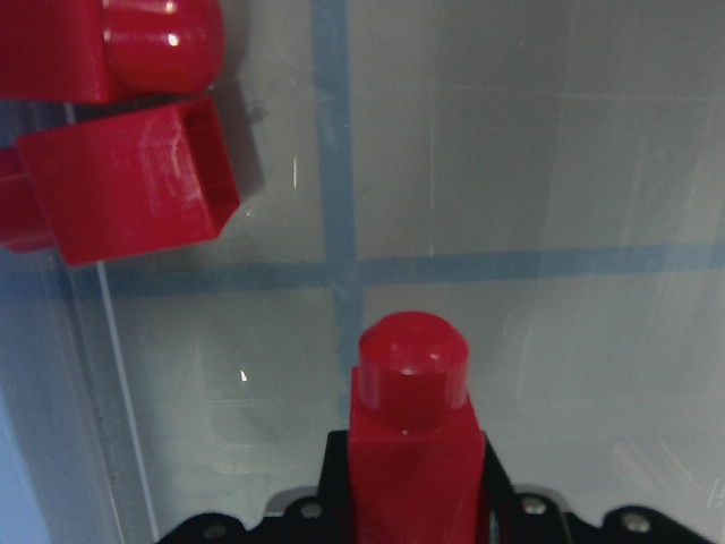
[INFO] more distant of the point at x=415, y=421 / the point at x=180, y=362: the point at x=180, y=362
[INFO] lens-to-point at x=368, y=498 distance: 128 millimetres
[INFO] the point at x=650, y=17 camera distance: 164 millimetres
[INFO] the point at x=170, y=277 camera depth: 187 millimetres
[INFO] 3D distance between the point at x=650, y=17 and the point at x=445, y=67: 65 millimetres
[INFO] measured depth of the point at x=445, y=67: 166 millimetres
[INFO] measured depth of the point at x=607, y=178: 184 millimetres
